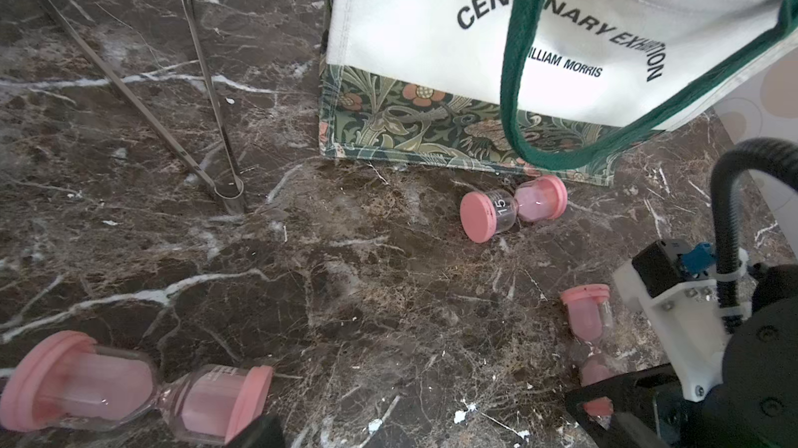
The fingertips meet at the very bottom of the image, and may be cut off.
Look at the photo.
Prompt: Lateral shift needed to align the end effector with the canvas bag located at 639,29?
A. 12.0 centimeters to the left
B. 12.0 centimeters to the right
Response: B

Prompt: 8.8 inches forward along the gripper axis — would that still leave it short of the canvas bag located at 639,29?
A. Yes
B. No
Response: B

